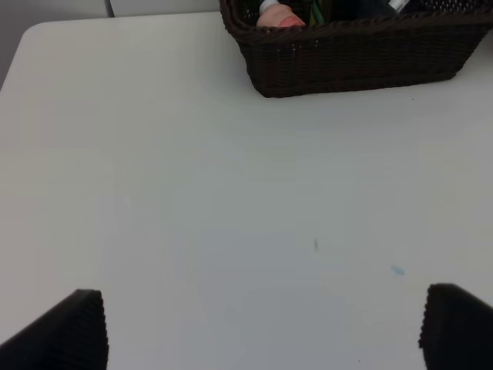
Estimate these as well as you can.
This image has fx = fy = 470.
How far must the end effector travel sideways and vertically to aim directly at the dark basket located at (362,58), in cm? 11.0 cm to the right, 1.1 cm up
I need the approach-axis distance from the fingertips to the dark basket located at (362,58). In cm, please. about 37.9 cm
